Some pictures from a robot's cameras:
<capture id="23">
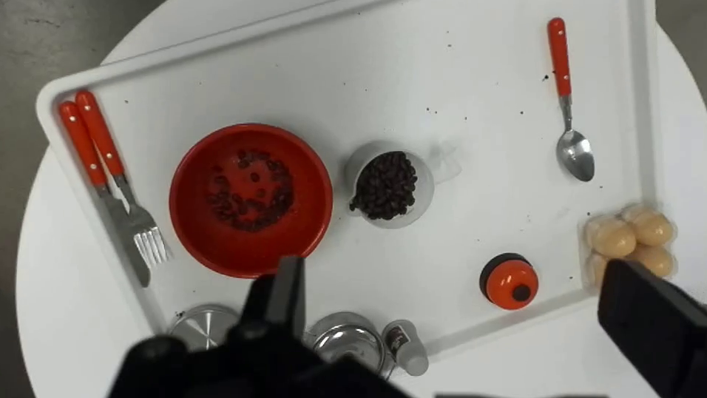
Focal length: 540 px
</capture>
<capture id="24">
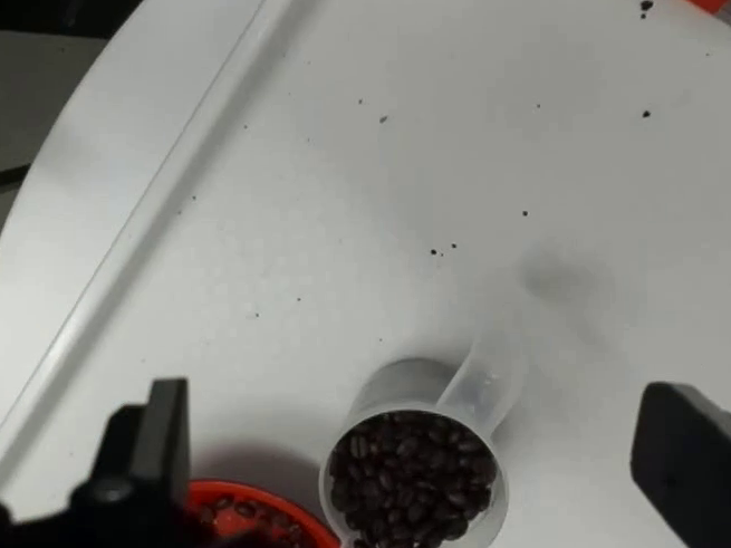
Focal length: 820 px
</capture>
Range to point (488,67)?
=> ~41.2 cm
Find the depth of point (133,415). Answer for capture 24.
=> ~13.7 cm
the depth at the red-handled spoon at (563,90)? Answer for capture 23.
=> ~63.3 cm
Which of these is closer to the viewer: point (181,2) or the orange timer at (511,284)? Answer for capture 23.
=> point (181,2)
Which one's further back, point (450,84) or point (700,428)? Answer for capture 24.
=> point (450,84)
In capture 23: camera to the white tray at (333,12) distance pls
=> ~55.5 cm
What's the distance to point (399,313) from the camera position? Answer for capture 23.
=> ~68.1 cm
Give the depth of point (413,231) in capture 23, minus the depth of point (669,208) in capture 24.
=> 23.1 cm
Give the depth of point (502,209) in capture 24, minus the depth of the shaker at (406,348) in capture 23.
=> -20.7 cm
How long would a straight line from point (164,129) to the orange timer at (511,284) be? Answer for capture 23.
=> ~43.4 cm
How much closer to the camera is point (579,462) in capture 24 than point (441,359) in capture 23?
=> 25.2 cm
